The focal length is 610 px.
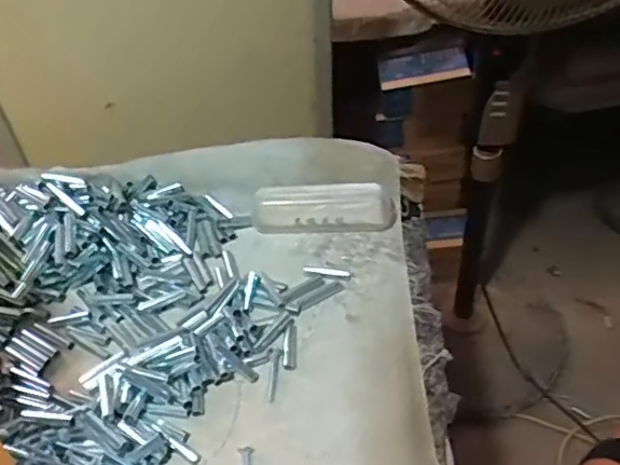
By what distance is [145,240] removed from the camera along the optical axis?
2.086ft

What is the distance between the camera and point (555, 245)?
5.156ft

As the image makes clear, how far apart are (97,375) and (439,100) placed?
1057 millimetres

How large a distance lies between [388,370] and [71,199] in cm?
36.0

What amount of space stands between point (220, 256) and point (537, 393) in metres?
0.863

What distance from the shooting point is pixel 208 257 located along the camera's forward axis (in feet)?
2.059

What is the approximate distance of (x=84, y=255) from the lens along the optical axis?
607 mm

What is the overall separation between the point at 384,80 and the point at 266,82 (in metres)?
0.426

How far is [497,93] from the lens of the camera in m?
0.942

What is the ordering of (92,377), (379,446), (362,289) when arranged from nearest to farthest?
(379,446)
(92,377)
(362,289)

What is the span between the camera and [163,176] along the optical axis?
663 millimetres

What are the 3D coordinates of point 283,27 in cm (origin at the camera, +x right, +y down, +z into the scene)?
(-3.8, -28.6, 87.5)

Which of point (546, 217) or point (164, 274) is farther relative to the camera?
point (546, 217)

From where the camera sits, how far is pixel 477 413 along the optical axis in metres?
1.214

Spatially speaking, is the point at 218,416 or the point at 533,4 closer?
the point at 218,416

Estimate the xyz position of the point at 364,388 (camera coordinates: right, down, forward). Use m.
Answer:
(0.047, 0.135, 0.526)

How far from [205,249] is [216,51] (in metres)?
0.395

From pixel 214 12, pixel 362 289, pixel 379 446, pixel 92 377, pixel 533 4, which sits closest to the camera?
pixel 379 446

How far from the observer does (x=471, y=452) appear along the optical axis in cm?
120.7

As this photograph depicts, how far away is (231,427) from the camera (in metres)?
0.502

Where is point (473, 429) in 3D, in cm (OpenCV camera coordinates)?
(32.3, 39.0, 121.3)

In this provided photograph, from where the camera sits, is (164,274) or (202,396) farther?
(164,274)

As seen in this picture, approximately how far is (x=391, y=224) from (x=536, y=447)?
0.783 meters
